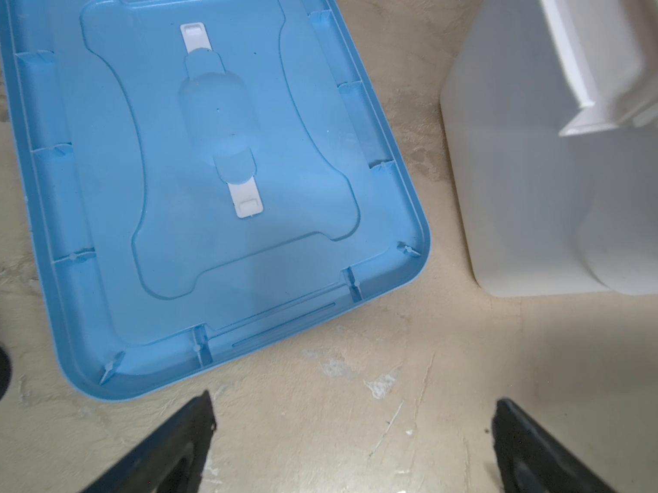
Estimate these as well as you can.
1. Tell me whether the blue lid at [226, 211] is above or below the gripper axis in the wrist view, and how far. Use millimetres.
17 millimetres up
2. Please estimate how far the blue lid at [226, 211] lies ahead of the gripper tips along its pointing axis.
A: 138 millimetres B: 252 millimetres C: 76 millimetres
A
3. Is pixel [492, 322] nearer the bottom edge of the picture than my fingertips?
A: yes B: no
B
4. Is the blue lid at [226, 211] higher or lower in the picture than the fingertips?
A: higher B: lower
A
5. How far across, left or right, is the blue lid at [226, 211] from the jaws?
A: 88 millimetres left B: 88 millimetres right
A
